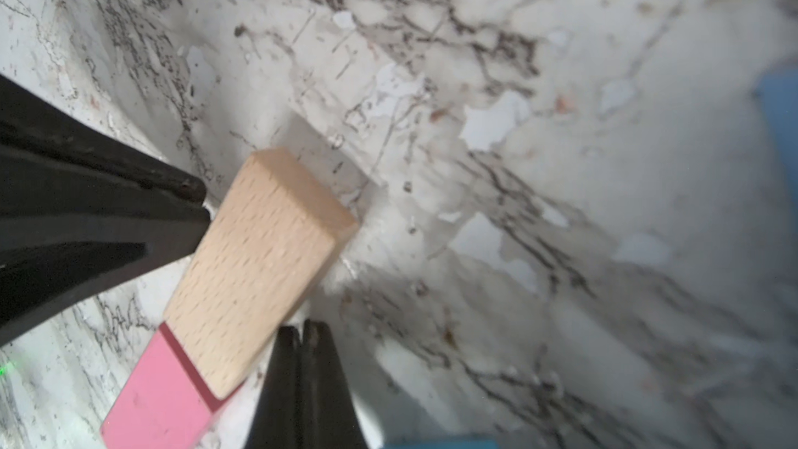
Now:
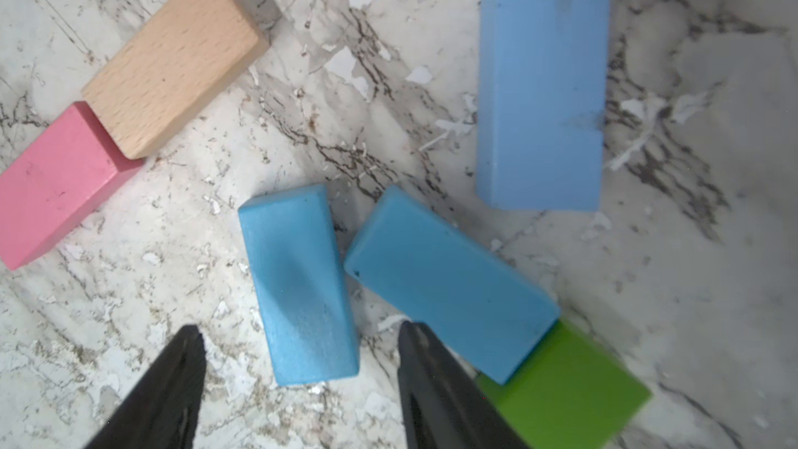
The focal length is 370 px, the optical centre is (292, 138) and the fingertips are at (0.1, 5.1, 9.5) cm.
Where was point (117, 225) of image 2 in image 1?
out of view
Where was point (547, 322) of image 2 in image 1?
out of view
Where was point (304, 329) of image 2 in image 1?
out of view
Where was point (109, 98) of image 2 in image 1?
[187, 323]
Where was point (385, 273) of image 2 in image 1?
out of view
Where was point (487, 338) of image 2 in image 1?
out of view
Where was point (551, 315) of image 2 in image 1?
out of view
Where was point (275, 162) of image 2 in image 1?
[407, 393]
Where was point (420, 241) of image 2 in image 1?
out of view
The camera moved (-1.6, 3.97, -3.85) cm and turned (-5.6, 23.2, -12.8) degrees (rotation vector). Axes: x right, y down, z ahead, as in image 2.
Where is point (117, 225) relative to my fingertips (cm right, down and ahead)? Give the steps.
Same point in image 1: out of view, so can't triangulate
Depth by eye ≈ 14.6 cm
Right of the camera ≈ -6.9 cm
Down from the camera ≈ 3.2 cm
From the fingertips = (right, down, depth) − fingertips = (-6.9, 3.2, 14.6) − (0.1, 5.1, 9.5) = (-7.0, -1.9, 5.1) cm
Between the fingers? no
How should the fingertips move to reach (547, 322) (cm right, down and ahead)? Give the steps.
Same point in image 1: out of view, so can't triangulate
Depth by eye ≈ 10.8 cm
Right of the camera ≈ 7.4 cm
Down from the camera ≈ 5.0 cm
From the fingertips = (right, down, depth) − fingertips = (7.4, 5.0, 10.8) − (0.1, 5.1, 9.5) = (7.3, -0.1, 1.3) cm
Between the fingers? no
